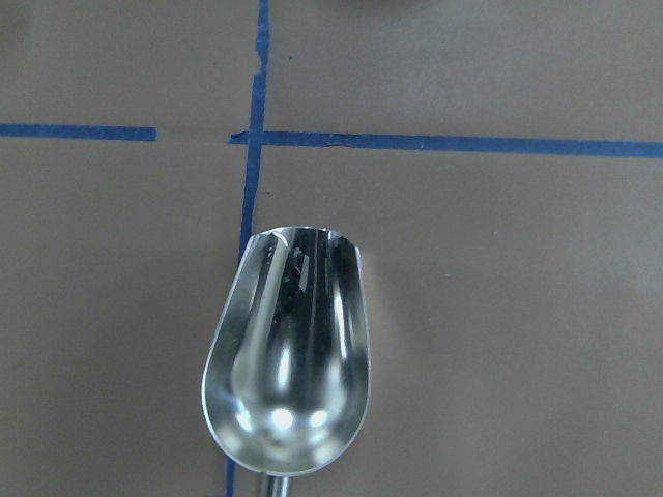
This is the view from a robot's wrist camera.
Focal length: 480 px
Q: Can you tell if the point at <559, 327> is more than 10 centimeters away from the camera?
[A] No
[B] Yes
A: [B] Yes
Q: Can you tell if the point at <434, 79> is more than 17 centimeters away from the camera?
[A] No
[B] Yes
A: [B] Yes
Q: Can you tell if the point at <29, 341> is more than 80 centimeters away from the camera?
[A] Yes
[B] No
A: [B] No
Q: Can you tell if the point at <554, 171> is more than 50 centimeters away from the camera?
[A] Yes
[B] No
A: [B] No
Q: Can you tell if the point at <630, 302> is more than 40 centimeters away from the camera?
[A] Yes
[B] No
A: [B] No
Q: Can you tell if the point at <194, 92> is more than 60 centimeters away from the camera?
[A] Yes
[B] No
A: [B] No
